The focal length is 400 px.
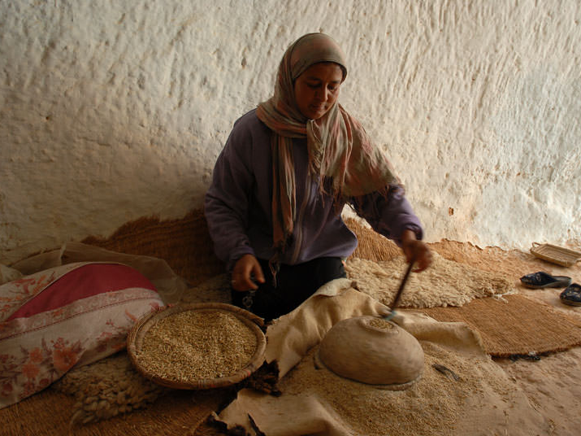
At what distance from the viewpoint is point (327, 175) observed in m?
1.64

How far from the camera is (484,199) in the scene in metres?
3.15

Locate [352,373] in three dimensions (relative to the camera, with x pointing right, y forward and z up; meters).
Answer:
(0.19, 1.23, -0.48)

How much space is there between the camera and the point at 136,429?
1125mm

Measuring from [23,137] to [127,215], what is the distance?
462 millimetres

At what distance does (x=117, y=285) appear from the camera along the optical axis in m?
1.46

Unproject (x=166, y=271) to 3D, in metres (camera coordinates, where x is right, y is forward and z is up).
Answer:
(-0.55, 1.79, -0.23)

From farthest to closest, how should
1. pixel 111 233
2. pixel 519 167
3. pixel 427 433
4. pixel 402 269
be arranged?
pixel 519 167 > pixel 402 269 > pixel 111 233 > pixel 427 433

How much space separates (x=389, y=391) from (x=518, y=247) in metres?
2.58

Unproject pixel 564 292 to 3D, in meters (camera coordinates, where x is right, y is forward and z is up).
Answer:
(1.62, 2.35, -0.44)

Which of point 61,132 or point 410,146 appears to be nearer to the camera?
point 61,132

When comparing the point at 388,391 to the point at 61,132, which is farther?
the point at 61,132

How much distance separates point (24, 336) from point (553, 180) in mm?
3875

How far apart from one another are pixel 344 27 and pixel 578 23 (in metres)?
2.18

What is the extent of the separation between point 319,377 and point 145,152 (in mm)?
1158

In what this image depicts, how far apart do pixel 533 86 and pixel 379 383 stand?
2.93 meters

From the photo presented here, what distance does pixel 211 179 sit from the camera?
1.98m

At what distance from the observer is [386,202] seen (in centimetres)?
166

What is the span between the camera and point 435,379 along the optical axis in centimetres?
129

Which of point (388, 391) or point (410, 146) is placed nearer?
point (388, 391)

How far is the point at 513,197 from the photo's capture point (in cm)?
329

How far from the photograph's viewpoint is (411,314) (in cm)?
177

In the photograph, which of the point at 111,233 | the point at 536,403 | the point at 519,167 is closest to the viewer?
the point at 536,403
